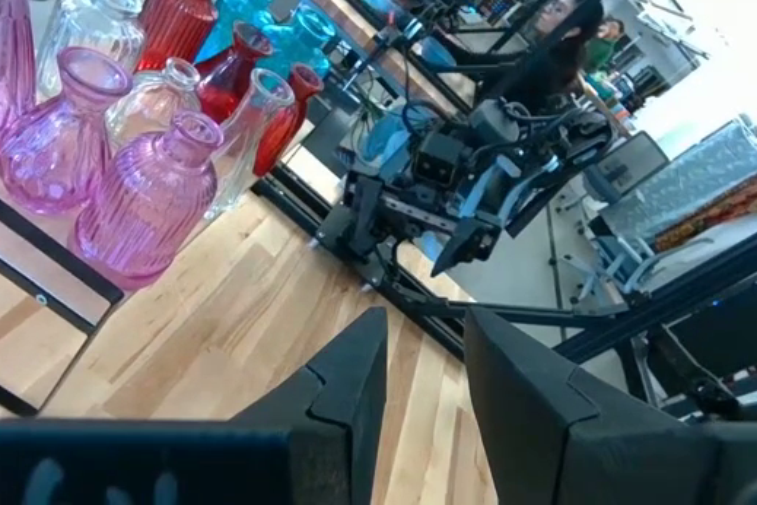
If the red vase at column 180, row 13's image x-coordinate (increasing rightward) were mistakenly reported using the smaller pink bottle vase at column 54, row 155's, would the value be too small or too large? too small
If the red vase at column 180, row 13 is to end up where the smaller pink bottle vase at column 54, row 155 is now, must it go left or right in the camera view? left
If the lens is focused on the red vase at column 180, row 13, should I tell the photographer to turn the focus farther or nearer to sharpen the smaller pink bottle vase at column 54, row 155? nearer
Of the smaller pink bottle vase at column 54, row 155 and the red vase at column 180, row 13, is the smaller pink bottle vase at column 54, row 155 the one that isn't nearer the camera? no
